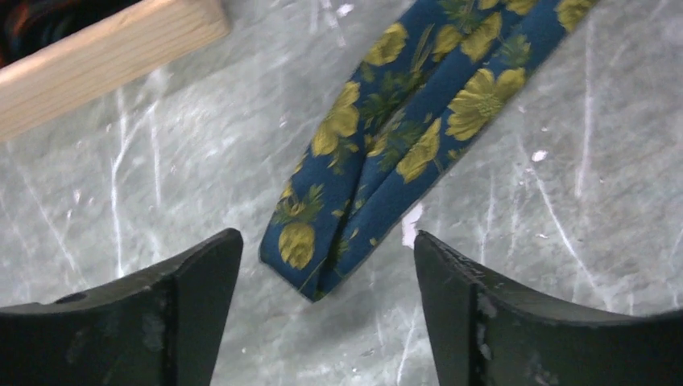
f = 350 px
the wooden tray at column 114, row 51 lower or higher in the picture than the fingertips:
higher
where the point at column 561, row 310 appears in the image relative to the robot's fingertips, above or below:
below
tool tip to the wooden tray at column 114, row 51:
0.15 m
